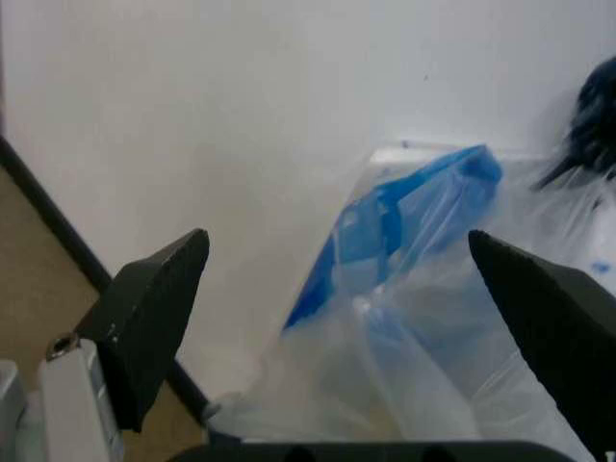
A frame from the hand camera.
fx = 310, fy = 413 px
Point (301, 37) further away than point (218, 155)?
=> No.
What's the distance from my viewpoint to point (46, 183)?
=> Approx. 624mm.
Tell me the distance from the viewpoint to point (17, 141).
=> Approx. 638mm.
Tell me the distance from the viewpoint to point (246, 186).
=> Approx. 401mm.
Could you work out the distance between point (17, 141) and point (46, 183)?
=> Approx. 97mm.
